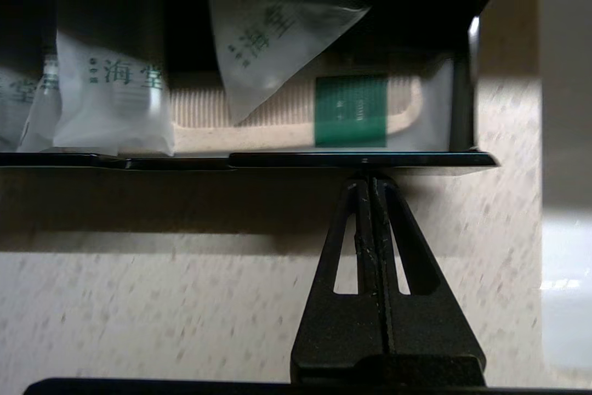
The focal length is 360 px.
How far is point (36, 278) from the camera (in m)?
0.171
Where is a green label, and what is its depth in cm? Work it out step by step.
Pixel: (349, 109)
Edge pixels: (314, 110), (387, 110)
Span in the image = 387 - 314 = 73 px
True span: about 3.1 cm
Depth = focal length * true span / span in the image = 360 * 3.1 / 73 = 15.3 cm
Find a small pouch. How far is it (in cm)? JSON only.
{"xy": [272, 38], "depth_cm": 13.2}
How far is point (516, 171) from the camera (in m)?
0.164
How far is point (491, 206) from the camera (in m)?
0.165
